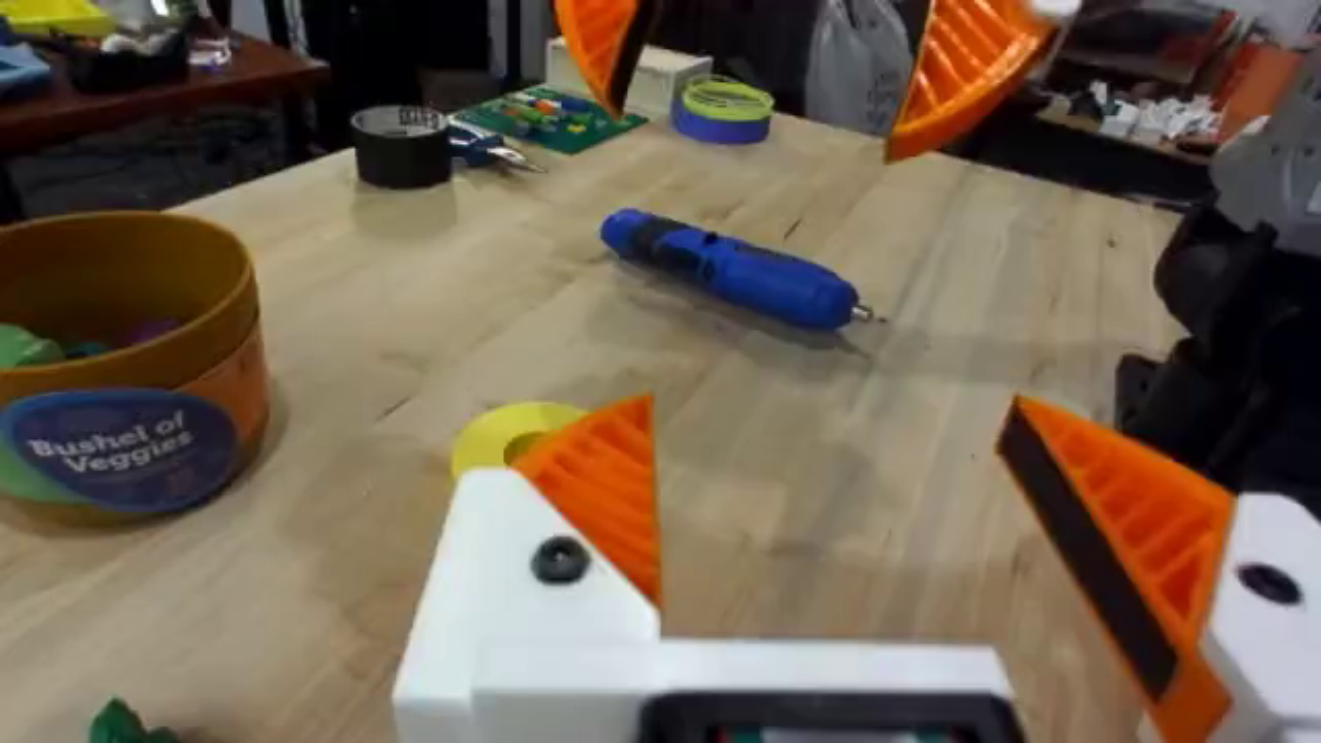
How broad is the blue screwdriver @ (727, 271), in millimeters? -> The blue screwdriver @ (727, 271) is approximately 45 millimeters in width.
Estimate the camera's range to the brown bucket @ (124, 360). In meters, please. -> The distance from the camera to the brown bucket @ (124, 360) is 0.292 meters.
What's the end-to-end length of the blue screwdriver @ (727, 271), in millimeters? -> From one end to the other, the blue screwdriver @ (727, 271) is roughly 218 millimeters.
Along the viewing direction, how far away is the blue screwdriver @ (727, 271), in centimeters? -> The distance from the camera to the blue screwdriver @ (727, 271) is 54.6 centimeters.
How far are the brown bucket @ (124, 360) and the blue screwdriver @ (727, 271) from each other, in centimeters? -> The distance of the brown bucket @ (124, 360) from the blue screwdriver @ (727, 271) is about 36.9 centimeters.
